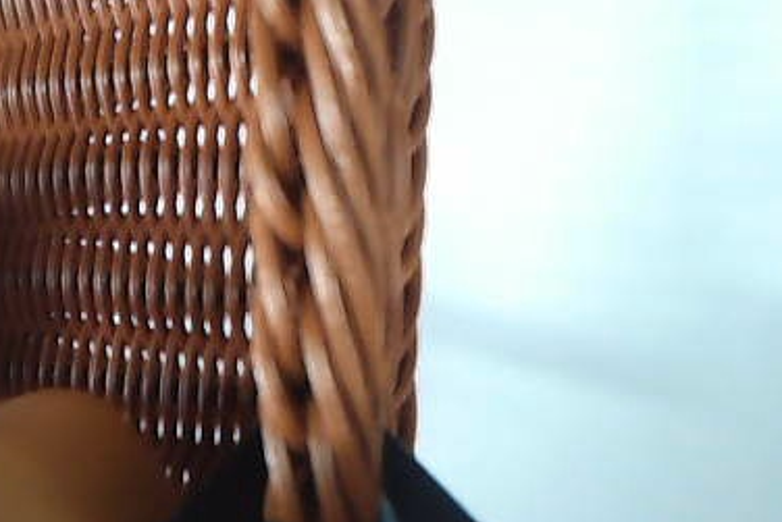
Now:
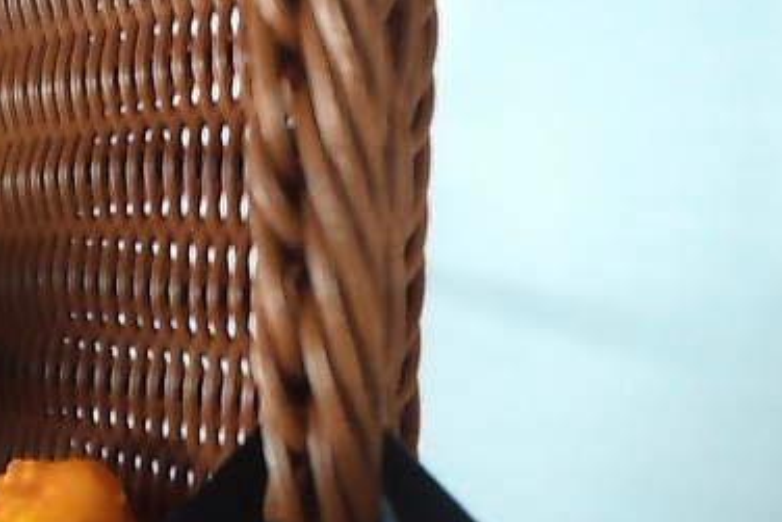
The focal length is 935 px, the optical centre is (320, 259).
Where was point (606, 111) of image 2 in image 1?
[521, 97]
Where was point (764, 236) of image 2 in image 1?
[684, 218]
